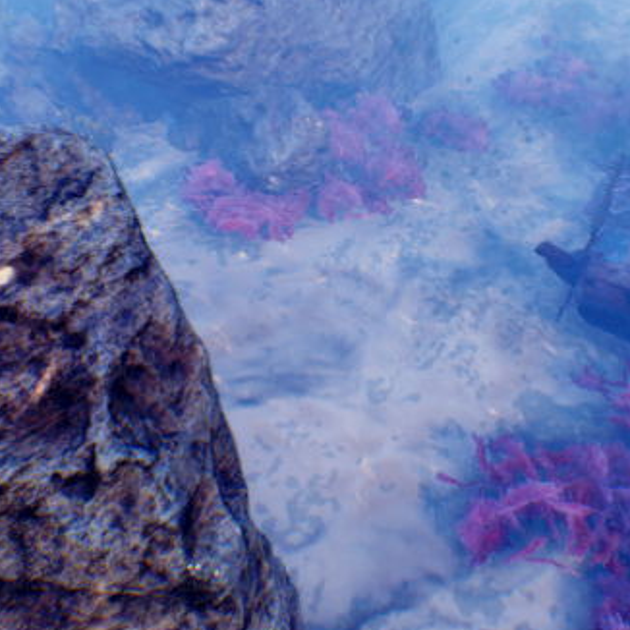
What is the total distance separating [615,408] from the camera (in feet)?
24.1

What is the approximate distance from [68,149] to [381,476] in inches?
192

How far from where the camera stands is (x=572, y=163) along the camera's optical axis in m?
12.0

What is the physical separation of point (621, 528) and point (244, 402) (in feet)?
13.1

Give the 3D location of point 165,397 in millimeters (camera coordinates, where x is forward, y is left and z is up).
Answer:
(2955, 646, -333)

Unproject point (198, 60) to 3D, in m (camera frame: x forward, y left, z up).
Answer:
(9.61, 1.85, 4.10)

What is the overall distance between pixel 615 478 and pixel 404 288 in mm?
3832

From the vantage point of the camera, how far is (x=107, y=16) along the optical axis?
9739 millimetres

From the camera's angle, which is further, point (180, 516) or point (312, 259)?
point (312, 259)

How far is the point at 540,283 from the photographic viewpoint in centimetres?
929

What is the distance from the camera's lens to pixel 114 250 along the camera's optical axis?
2.80m

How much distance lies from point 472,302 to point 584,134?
612 centimetres

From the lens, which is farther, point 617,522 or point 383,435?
point 383,435

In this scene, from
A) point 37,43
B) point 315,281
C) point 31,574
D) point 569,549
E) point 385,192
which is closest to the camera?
point 31,574

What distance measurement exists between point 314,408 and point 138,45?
6.56m

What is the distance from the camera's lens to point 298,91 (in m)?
10.7

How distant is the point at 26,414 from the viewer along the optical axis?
2.68 m

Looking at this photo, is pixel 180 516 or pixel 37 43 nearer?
pixel 180 516

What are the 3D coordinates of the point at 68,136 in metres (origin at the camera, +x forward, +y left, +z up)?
(2.88, 1.11, 0.84)

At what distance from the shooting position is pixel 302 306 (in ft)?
28.3

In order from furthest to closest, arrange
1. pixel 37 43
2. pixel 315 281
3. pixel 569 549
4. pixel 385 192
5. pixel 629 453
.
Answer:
pixel 37 43 > pixel 385 192 > pixel 315 281 > pixel 629 453 > pixel 569 549

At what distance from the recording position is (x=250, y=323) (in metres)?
8.15

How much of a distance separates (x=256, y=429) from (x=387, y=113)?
7730mm
